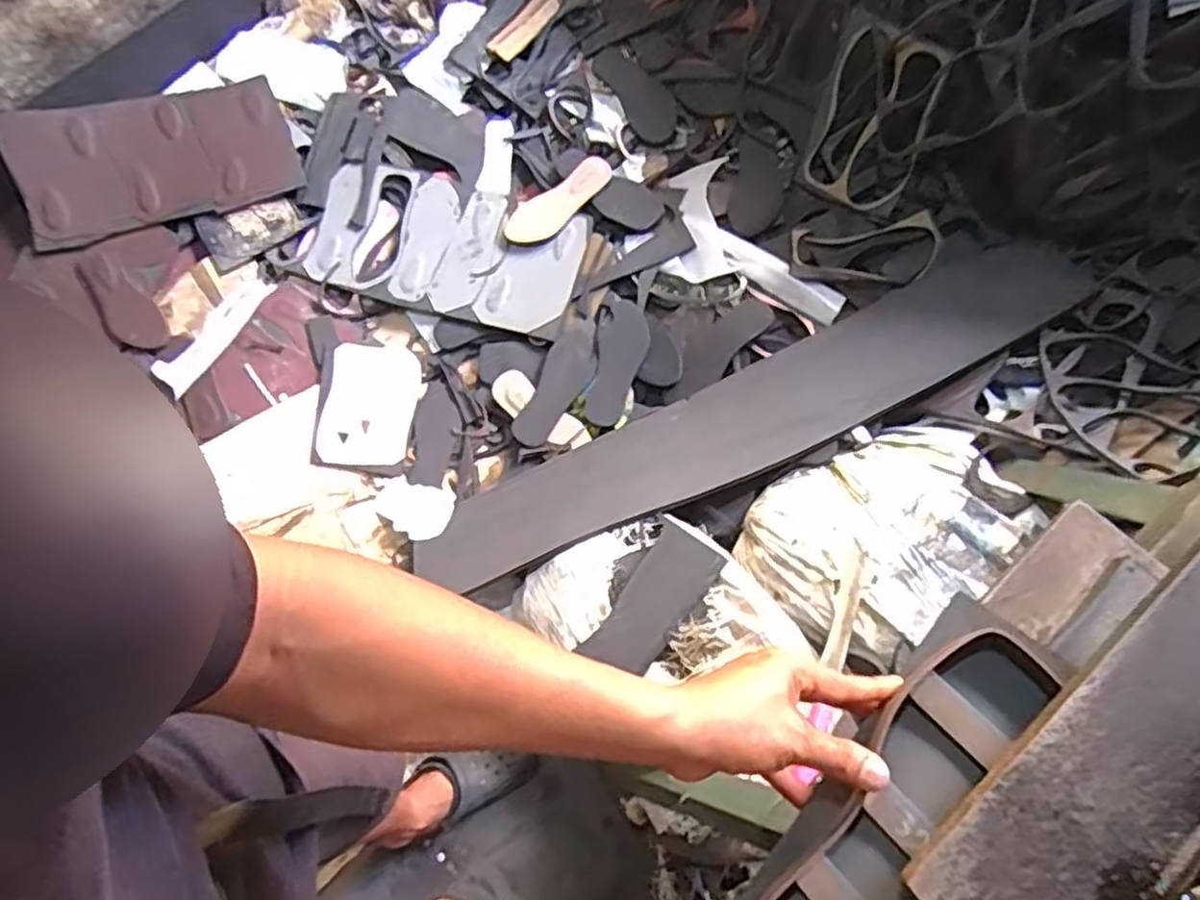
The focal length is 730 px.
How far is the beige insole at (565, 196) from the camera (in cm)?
142.7
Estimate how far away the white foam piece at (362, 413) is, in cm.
141.6
